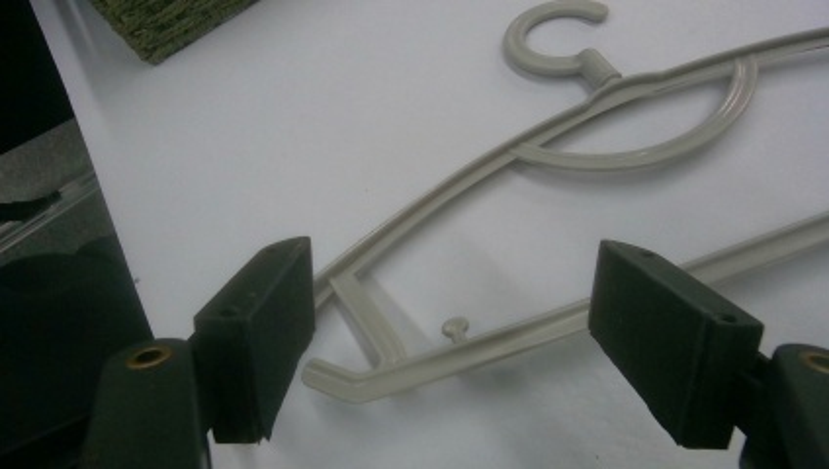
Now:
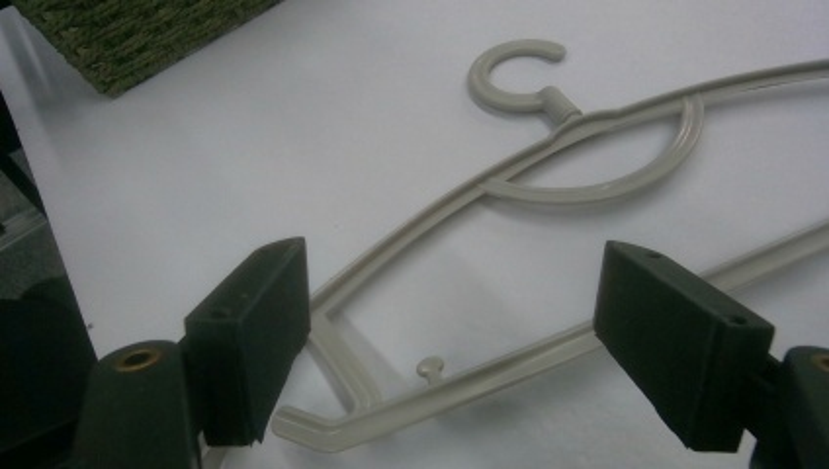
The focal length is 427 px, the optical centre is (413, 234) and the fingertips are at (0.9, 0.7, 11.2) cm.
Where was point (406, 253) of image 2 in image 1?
[434, 217]
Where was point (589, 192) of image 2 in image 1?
[625, 159]
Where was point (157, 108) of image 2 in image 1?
[195, 74]
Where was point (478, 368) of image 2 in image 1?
[499, 331]
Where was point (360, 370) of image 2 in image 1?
[387, 328]
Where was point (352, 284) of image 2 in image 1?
[380, 246]
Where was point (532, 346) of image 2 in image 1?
[551, 313]
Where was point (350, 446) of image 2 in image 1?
[376, 398]
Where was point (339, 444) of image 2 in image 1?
[365, 396]
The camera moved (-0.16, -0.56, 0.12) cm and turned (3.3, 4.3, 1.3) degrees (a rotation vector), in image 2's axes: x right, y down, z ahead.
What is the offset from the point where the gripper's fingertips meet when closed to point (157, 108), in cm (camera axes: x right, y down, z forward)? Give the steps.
In image 1: (195, 74)
Lens distortion: small
Without the rotation = (195, 74) rotated by (-3.3, -4.3, -1.3) degrees = (154, 101)
Disparity in y = 101 − 108 = -7 px, too small to triangulate
Depth by eye ≈ 28.7 cm
Right of the camera ≈ -17.4 cm
Down from the camera ≈ -8.6 cm
From the fingertips = (right, down, depth) − fingertips = (-17.4, -8.6, 28.7) − (0.9, 0.7, 11.2) = (-18.3, -9.3, 17.5) cm
Would closing now pinch that exact spot? no
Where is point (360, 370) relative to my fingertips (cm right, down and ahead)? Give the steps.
In image 1: (387, 328)
Lens distortion: small
Without the rotation = (387, 328) rotated by (-3.3, -4.3, -1.3) degrees = (356, 356)
Disparity in y = 356 − 370 = -14 px
Pixels from centre = 356 − 234 = 122 px
Depth = (focal length × move down − pixels from centre × move ahead) / disparity = (427 × (-0.56) − 122 × 0.12) / (-14) = (-239.12 − 14.64) / (-14) = -253.76 / (-14) = 18.1 cm
Right of the camera = (x − centre x) × depth / focal length = (360 − 413) × 18.1 / 427 = -2.2 cm
Down from the camera = (y − centre y) × depth / focal length = (370 − 234) × 18.1 / 427 = 5.8 cm
From the fingertips = (right, down, depth) − fingertips = (-2.2, 5.8, 18.1) − (0.9, 0.7, 11.2) = (-3.1, 5.1, 6.9) cm
Would closing now pinch that exact spot? no
